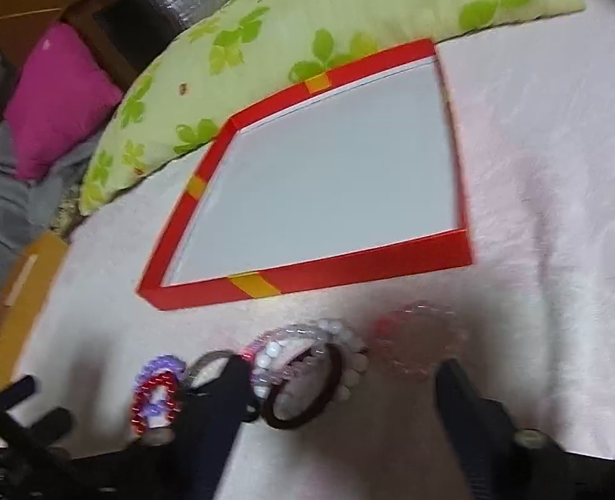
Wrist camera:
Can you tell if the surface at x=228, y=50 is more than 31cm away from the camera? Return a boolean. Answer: True
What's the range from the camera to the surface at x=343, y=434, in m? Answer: About 0.175m.
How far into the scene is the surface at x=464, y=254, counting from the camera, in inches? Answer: About 7.5in.
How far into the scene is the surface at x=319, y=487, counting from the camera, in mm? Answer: About 164mm.
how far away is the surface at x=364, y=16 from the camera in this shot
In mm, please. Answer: About 386mm.
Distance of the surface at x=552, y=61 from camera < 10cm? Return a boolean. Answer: False
